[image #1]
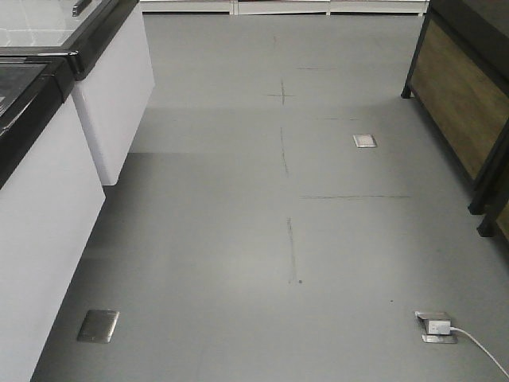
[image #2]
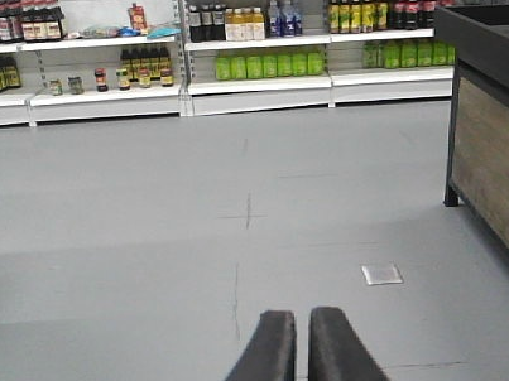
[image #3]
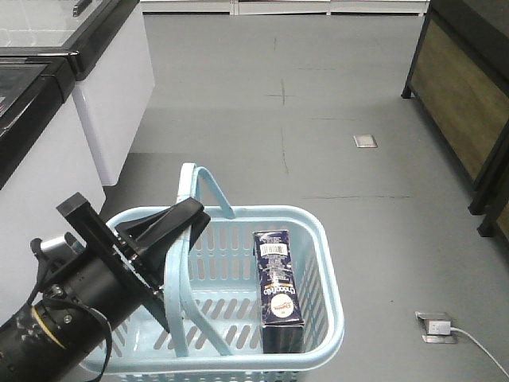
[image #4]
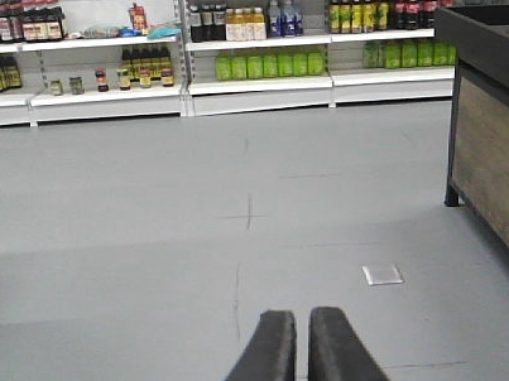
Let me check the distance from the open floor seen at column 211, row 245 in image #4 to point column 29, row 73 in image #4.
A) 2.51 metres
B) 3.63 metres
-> A
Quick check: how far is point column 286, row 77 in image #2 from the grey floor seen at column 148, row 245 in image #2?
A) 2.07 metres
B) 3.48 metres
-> A
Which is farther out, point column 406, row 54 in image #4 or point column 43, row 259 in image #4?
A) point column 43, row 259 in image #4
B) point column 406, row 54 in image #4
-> B
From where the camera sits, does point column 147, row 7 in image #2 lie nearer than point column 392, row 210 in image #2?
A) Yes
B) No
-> B
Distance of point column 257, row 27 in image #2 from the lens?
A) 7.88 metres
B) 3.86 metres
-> B
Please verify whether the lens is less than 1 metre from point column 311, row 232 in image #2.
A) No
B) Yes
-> A
